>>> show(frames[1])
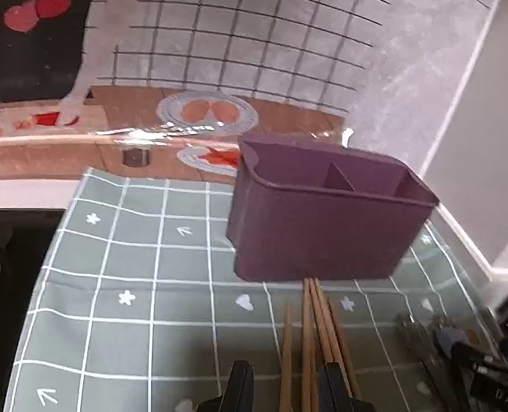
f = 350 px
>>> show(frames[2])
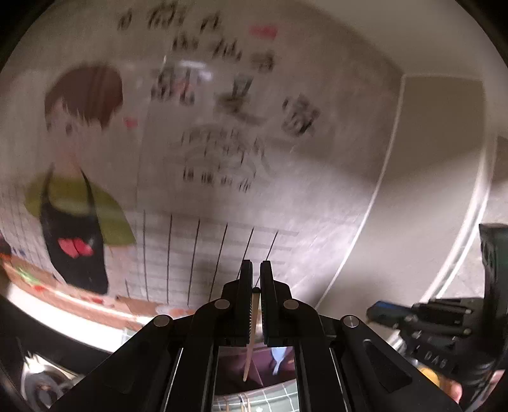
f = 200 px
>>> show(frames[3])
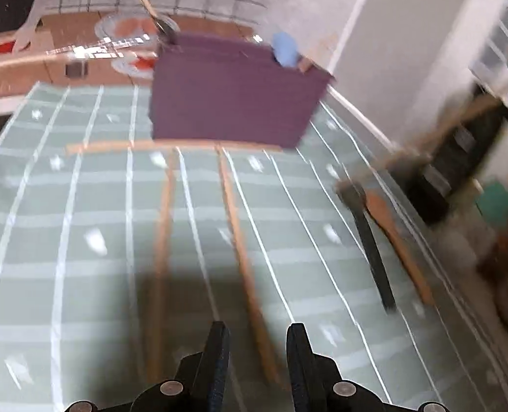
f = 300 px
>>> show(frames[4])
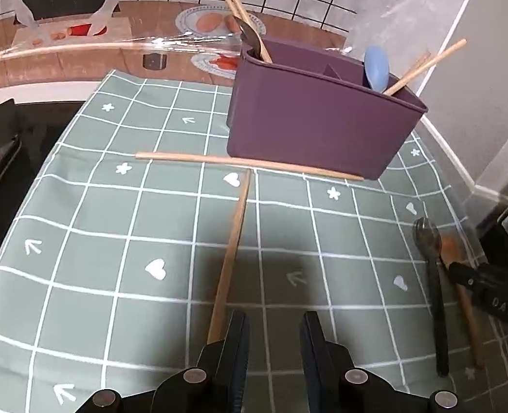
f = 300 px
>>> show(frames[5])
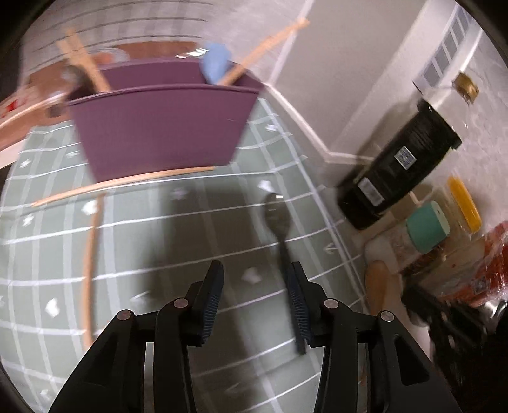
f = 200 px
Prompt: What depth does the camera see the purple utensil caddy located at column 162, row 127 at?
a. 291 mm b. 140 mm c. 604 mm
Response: b. 140 mm

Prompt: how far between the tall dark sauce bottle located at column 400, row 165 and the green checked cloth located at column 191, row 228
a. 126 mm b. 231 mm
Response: b. 231 mm

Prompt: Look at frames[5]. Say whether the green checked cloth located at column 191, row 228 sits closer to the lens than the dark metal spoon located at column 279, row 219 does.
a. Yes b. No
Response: a. Yes

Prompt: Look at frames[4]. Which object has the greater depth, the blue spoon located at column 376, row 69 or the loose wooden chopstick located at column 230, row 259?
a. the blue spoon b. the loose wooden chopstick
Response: a. the blue spoon

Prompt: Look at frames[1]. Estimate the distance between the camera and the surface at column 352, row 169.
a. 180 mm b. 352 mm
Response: b. 352 mm

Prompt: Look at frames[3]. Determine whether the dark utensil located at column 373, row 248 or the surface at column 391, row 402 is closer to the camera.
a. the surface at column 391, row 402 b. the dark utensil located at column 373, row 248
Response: a. the surface at column 391, row 402

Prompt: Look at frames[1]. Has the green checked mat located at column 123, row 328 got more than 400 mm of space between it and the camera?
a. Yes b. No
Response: b. No

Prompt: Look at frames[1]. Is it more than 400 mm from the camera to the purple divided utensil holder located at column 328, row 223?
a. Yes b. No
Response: b. No

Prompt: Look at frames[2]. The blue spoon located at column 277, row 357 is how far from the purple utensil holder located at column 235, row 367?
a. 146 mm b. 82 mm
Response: b. 82 mm

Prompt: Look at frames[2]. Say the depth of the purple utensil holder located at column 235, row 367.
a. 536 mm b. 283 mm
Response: b. 283 mm

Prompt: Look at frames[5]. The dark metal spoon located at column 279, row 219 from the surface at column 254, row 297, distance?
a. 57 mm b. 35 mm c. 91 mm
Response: c. 91 mm

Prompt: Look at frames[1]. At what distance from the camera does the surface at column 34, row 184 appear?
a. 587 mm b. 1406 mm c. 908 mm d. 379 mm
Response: d. 379 mm

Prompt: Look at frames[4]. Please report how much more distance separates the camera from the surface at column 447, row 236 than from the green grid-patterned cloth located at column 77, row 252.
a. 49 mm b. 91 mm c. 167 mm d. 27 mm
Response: b. 91 mm

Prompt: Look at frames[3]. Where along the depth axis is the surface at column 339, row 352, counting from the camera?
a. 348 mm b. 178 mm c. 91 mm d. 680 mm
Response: b. 178 mm

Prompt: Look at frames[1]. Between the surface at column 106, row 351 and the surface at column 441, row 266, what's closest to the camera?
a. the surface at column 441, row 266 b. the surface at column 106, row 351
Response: b. the surface at column 106, row 351

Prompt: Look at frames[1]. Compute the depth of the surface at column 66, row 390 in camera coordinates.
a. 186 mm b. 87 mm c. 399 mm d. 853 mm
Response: a. 186 mm

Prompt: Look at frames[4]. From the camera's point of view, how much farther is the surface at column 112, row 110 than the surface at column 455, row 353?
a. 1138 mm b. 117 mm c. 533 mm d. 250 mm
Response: b. 117 mm

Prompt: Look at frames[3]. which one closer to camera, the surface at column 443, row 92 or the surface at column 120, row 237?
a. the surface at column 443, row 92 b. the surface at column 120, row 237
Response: b. the surface at column 120, row 237

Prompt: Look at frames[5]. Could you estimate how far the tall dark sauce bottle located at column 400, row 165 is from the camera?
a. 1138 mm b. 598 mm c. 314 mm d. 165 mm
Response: d. 165 mm

